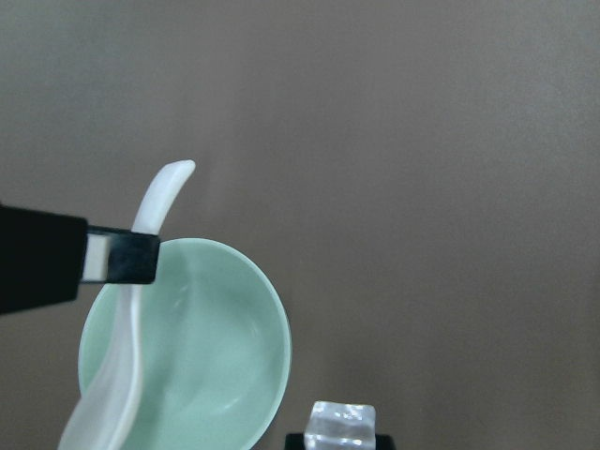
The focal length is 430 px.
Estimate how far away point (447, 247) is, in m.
0.284
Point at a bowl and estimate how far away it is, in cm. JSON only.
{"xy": [219, 337], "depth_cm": 29.9}
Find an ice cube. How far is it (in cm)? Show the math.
Pixel: (342, 423)
Edge pixels: (307, 425), (374, 425)
Size in the image = 374 − 307 = 67 px
Physical size ≈ 2.1 cm
Depth = focal length × physical size ÷ size in the image = 430 × 2.1 ÷ 67 = 13.5 cm
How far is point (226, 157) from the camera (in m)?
0.341
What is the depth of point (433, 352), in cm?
27.0
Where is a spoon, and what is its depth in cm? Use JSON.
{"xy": [118, 384], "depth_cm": 17.8}
